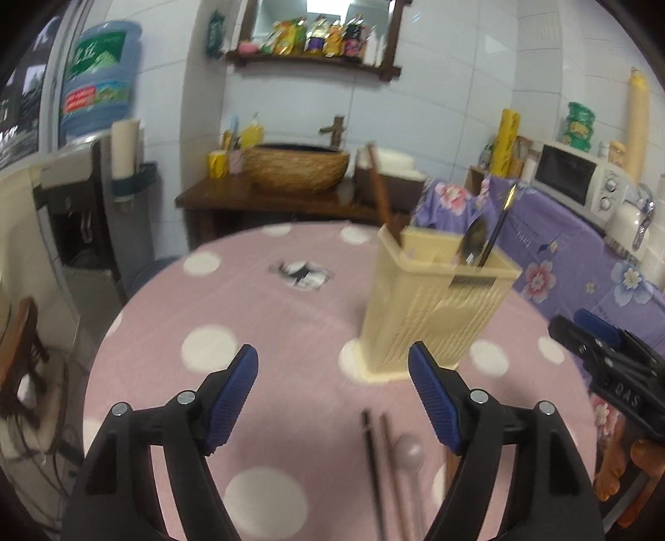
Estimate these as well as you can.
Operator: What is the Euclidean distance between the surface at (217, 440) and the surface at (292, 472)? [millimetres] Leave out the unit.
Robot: 160
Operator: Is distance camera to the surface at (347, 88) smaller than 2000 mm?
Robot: Yes
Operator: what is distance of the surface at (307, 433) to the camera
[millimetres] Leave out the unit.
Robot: 208
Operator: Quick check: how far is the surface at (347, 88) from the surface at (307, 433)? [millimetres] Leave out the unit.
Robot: 1222
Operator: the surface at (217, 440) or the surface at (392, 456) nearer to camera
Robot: surface at (217, 440)
